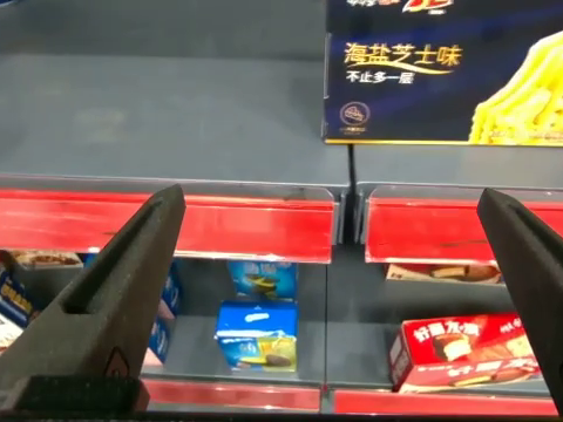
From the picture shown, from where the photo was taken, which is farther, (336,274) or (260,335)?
(336,274)

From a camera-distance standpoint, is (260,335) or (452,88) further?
(260,335)

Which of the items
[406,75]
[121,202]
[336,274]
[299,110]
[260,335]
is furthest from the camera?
[336,274]

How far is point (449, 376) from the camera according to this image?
462mm

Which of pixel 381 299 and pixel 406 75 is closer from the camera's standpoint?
pixel 406 75

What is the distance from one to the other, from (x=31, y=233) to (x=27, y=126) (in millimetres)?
79

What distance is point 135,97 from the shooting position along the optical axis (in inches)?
11.22

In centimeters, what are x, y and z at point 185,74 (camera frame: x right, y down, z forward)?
(-7.3, -10.5, 30.0)

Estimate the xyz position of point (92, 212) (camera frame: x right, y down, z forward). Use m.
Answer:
(-0.111, 0.001, 0.233)

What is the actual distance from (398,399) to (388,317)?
4.53 inches

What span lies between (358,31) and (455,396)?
501 millimetres

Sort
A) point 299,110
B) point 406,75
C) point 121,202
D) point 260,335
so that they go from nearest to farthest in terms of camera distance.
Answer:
1. point 406,75
2. point 121,202
3. point 299,110
4. point 260,335

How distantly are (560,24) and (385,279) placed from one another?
0.490m

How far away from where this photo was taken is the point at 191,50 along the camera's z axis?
1.053ft

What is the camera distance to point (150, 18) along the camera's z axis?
36.0 cm

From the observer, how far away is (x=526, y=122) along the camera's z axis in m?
0.211

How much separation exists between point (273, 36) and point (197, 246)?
0.652ft

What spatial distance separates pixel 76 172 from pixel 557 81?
0.277m

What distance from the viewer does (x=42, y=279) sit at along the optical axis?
0.635 meters

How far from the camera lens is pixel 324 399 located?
1.757 feet

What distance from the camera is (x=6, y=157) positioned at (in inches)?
9.90

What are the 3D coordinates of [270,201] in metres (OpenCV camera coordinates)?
(-0.006, -0.006, 0.220)

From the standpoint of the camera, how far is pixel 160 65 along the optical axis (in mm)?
310
